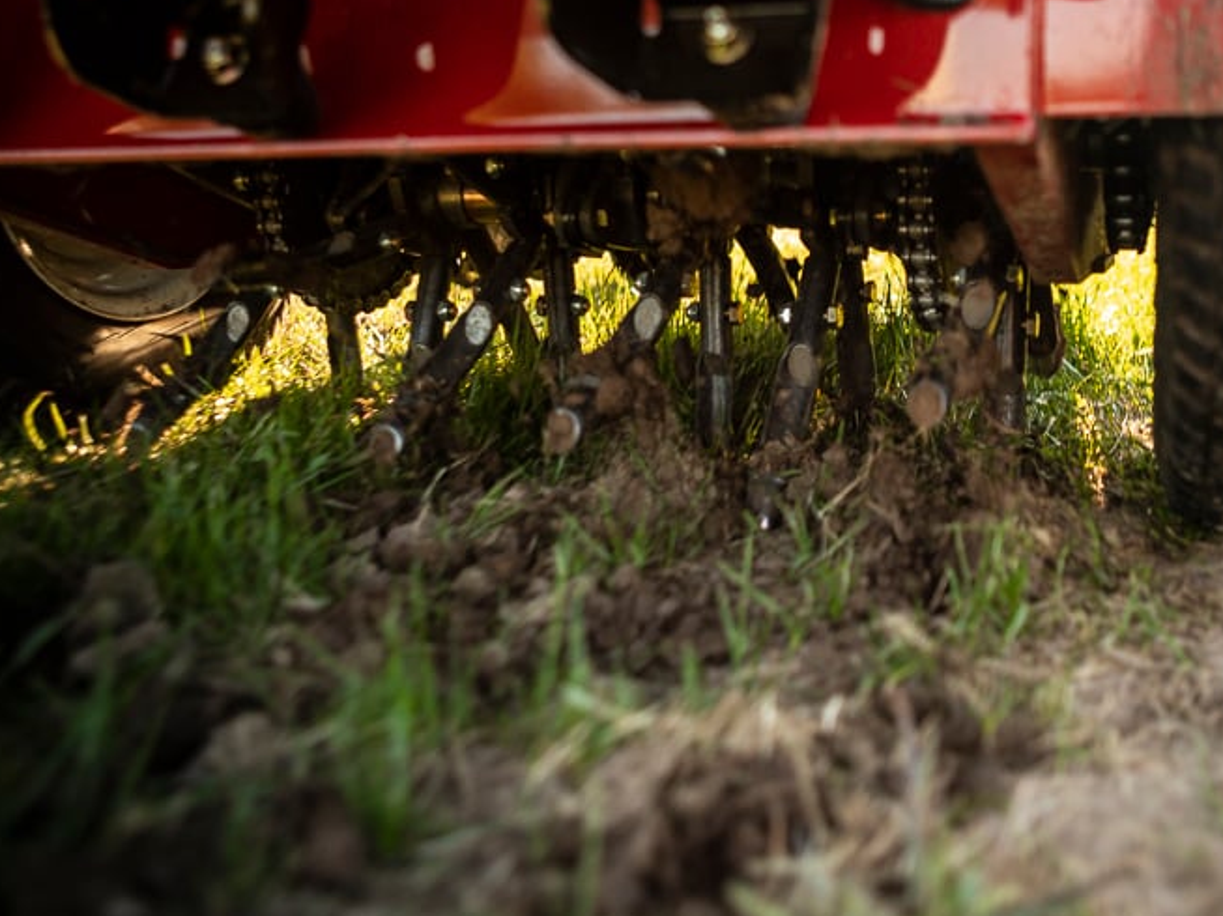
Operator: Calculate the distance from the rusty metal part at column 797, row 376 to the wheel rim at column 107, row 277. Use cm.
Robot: approximately 47.6 centimeters
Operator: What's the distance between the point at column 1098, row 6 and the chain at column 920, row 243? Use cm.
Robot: approximately 18.7 centimeters
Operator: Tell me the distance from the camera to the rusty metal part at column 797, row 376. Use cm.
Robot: approximately 72.9 centimeters
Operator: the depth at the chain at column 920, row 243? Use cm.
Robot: approximately 68.1 centimeters
